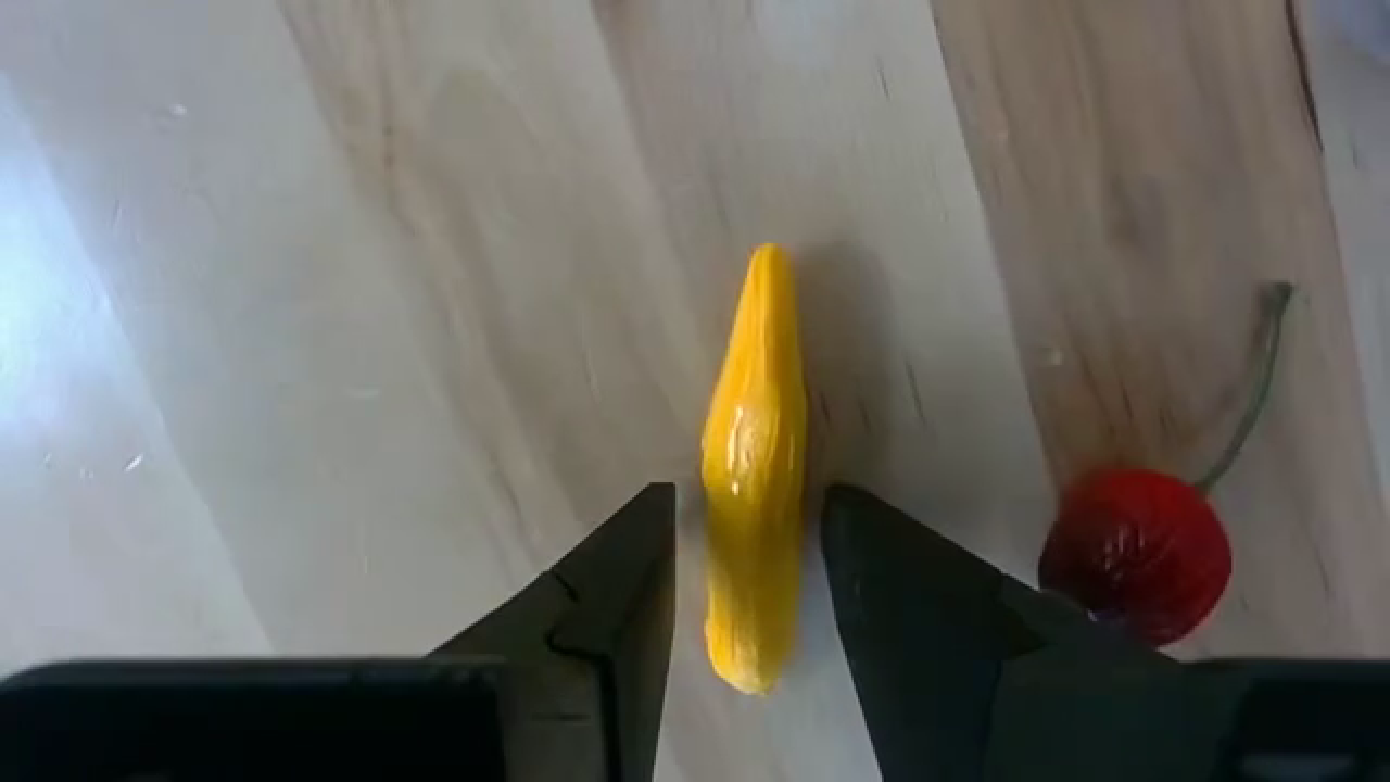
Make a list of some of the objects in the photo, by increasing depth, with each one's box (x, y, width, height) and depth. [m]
1. red cherry: [1038, 469, 193, 176], 0.093 m
2. yellow toy pepper: [702, 245, 106, 448], 0.096 m

